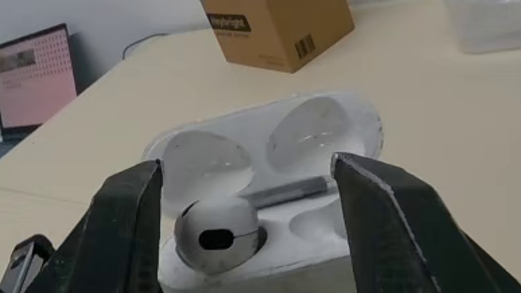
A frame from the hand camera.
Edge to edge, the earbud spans 17 millimeters.
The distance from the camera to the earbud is 104 millimeters.
